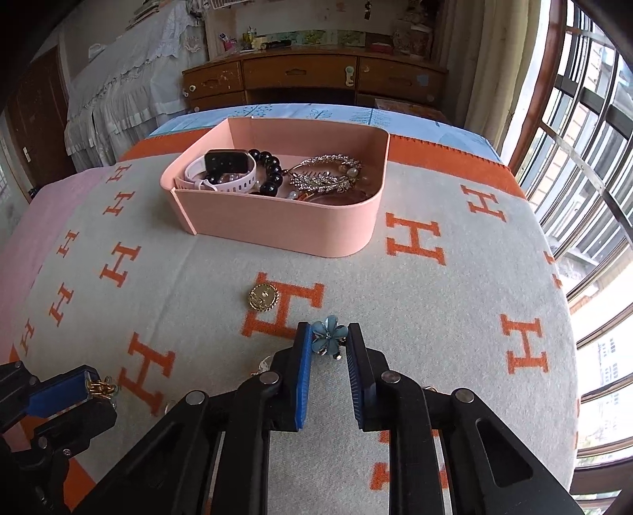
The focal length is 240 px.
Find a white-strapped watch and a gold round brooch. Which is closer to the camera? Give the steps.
White-strapped watch: pixel (221, 166), depth ≈ 20.3 cm
Gold round brooch: pixel (261, 297), depth ≈ 15.3 cm
Comparison: 15.3 < 20.3
Closer to the camera: gold round brooch
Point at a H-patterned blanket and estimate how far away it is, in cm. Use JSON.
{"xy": [455, 317], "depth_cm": 14.7}
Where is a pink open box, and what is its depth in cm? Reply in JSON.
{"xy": [276, 226], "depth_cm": 15.9}
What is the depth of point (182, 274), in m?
0.17
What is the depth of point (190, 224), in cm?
17.8
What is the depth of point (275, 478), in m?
0.10
